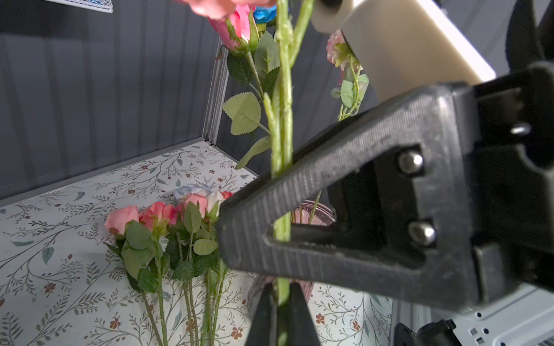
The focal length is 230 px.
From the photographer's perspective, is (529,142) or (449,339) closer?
(529,142)

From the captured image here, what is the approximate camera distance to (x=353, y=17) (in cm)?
9.9

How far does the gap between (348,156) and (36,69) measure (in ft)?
1.891

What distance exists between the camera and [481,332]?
0.318 meters

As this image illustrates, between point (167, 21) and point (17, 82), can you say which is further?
point (167, 21)

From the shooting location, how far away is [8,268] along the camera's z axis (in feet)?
1.192

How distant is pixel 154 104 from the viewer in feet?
2.082

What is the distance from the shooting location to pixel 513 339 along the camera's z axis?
11.79 inches

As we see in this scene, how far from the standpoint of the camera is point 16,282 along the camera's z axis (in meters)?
0.354

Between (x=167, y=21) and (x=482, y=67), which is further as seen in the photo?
(x=167, y=21)

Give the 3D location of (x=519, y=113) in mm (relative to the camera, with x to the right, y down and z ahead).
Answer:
(68, -16, 63)

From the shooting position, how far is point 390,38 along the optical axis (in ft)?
0.310

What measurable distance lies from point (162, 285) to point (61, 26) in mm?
459

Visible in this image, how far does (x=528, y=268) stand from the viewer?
0.226 ft

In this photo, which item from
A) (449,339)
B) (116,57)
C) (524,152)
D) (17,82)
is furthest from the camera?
(116,57)

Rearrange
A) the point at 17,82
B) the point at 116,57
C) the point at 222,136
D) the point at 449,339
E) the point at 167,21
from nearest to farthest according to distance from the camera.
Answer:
1. the point at 449,339
2. the point at 17,82
3. the point at 116,57
4. the point at 167,21
5. the point at 222,136

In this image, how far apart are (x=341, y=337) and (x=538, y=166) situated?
483 mm

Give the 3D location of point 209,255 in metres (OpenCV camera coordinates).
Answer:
(-0.131, 0.150, 0.460)

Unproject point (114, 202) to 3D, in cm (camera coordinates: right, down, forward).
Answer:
(-35.3, 5.8, 51.5)

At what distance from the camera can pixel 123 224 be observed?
0.439 m

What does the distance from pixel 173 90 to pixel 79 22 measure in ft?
0.836

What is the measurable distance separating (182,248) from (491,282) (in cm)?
49.3

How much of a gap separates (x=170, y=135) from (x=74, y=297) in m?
0.472
